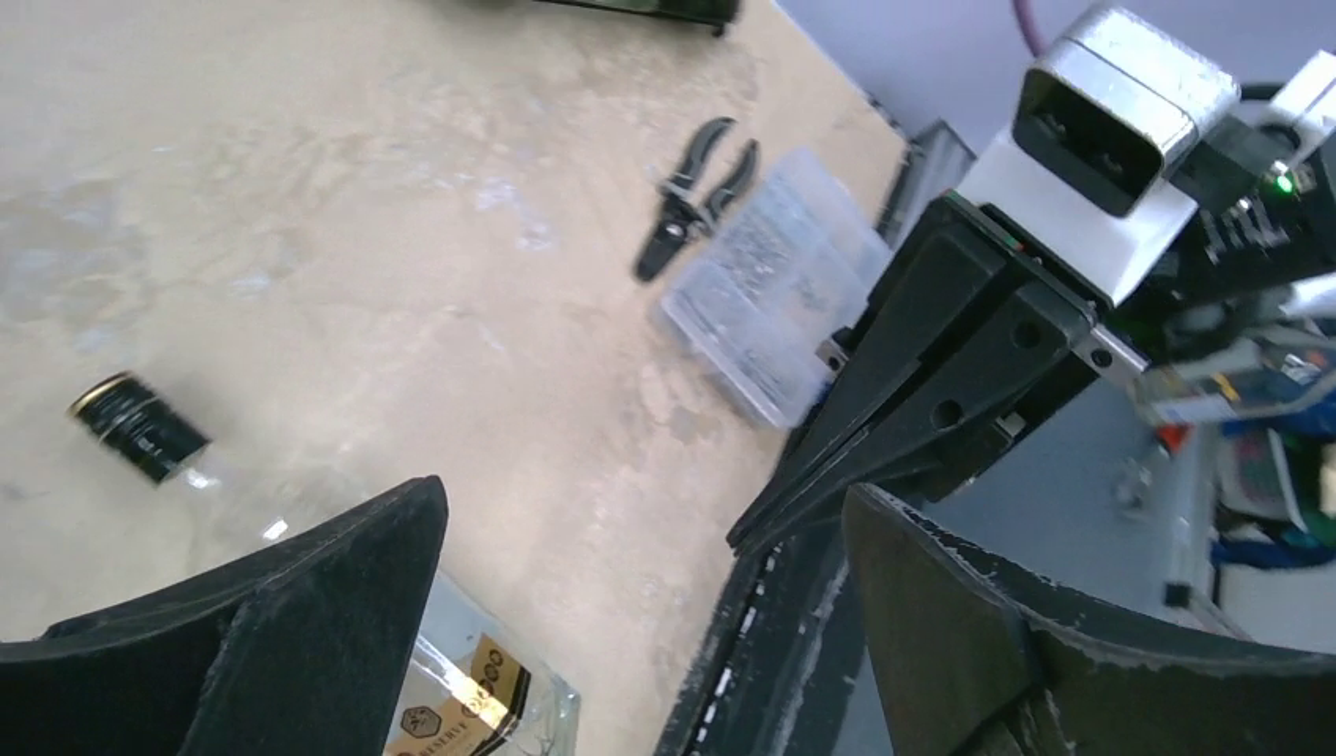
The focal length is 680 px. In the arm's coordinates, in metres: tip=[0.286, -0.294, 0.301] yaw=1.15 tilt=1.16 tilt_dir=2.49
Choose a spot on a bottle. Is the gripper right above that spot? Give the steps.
Bottle: pixel (484, 696)
Going straight down, the gripper lands at: (424, 536)
Error right in the picture ~ 0.024 m
Error up in the picture ~ -0.077 m
Picture right, in the arm's axes = (cos(yaw), sin(yaw)) = (cos(1.15), sin(1.15)) = (0.408, 0.913)
Picture up, in the arm's axes = (-sin(yaw), cos(yaw)) = (-0.913, 0.408)
Move = error right * picture right + error up * picture up = 0.024 * (0.408, 0.913) + (-0.077) * (-0.913, 0.408) = (0.080, -0.010) m
New position = tip + move = (0.286, -0.294) + (0.080, -0.010) = (0.366, -0.304) m
Distance to move = sqrt(0.080**2 + (-0.010)**2) = 0.081 m
Lined up (within 0.02 m)? 0.081 >= 0.02, so no
